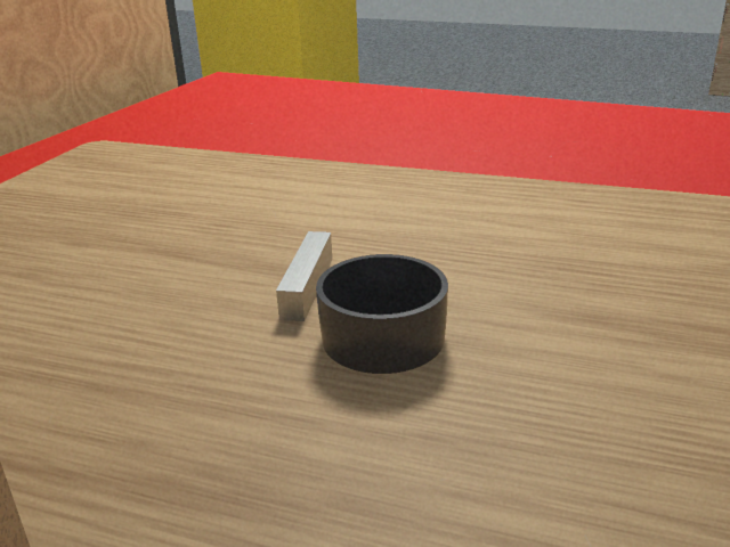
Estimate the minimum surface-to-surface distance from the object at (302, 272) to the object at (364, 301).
0.5 inches
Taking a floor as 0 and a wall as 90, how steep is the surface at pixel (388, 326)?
89 deg
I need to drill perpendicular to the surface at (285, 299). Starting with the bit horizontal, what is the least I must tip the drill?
0 deg
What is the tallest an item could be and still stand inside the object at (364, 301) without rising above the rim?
1.0 inches
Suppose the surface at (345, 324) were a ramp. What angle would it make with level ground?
89 deg
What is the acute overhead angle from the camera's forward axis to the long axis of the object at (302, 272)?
10 deg
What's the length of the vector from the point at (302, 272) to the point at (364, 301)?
1.5 inches
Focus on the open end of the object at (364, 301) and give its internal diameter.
2.3 inches
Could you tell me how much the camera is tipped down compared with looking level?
28 deg
